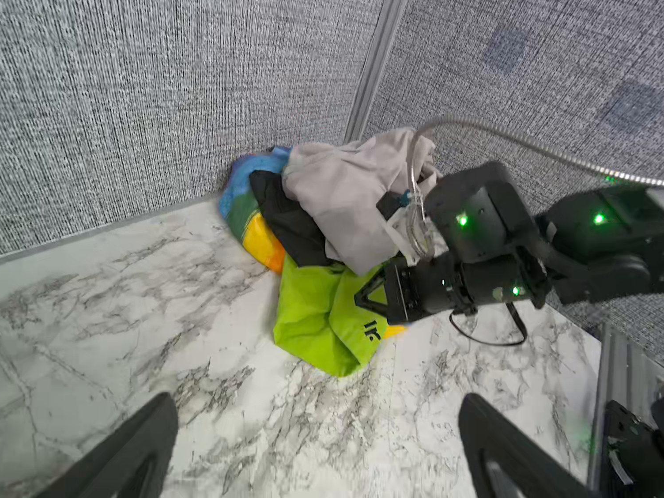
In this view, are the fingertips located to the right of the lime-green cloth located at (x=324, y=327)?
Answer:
No
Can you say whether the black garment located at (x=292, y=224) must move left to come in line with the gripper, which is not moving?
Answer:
No
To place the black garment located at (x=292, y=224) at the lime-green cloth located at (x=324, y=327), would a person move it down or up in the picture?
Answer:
Down
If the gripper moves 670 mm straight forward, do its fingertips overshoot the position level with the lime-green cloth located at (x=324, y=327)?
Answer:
Yes
